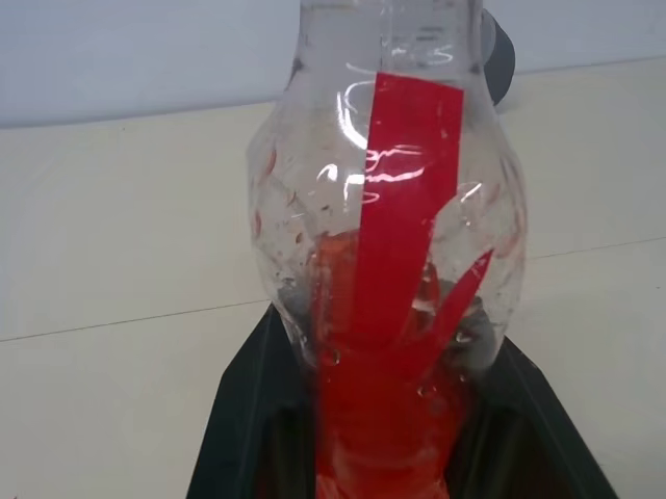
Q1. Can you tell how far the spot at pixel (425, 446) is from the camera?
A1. 2.6 in

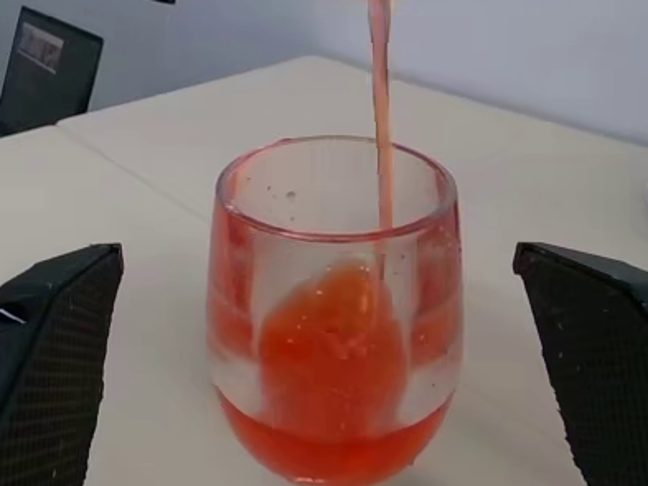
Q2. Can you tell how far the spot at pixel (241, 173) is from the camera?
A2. 7.3 in

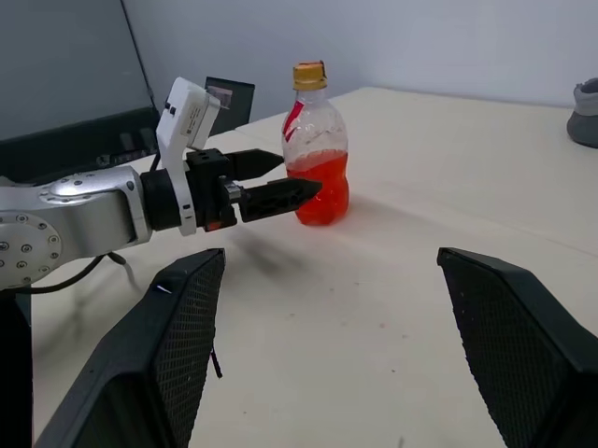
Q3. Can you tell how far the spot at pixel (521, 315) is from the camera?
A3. 2.6 in

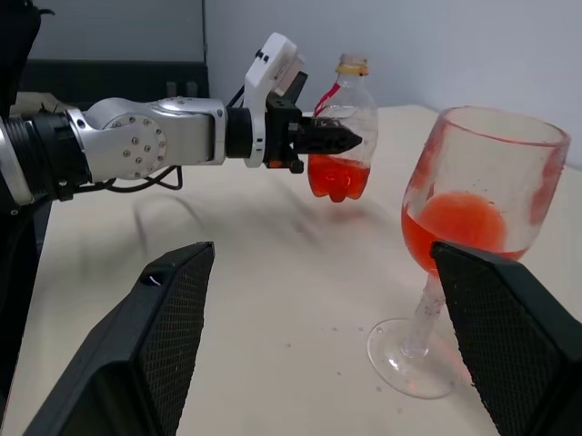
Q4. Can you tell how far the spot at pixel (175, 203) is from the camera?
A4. 16.1 in

